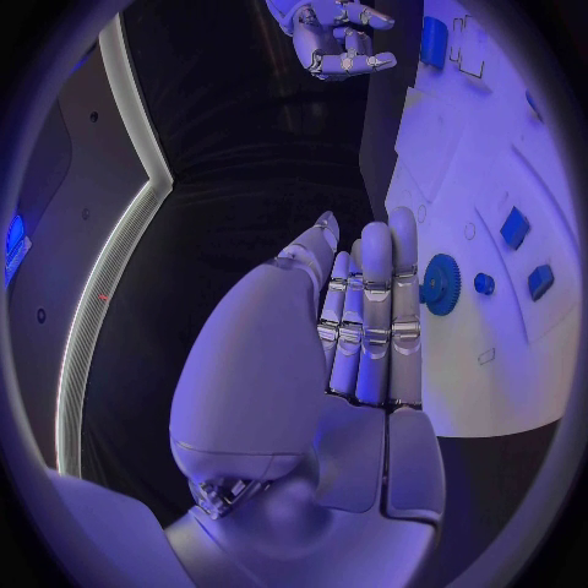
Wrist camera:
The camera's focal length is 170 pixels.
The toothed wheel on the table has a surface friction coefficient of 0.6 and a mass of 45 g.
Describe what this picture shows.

A wrist camera looks along a robotic hand with jointed fingers beside a pale work surface holding several small blue parts, with another robotic hand at the top of the view.

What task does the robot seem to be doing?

It seems to be getting ready to handle or assemble the small blue parts on the table.

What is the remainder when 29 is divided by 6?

The remainder is 5.

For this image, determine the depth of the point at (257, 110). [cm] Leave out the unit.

84.9

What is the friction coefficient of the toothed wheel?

0.6

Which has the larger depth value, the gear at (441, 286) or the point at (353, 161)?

point at (353, 161)

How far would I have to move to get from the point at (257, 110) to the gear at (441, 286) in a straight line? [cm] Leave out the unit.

128.6

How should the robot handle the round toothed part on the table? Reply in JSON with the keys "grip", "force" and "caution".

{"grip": "pinch it by opposite sides of the rim", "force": "gentle but firm", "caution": "avoid damaging the teeth"}

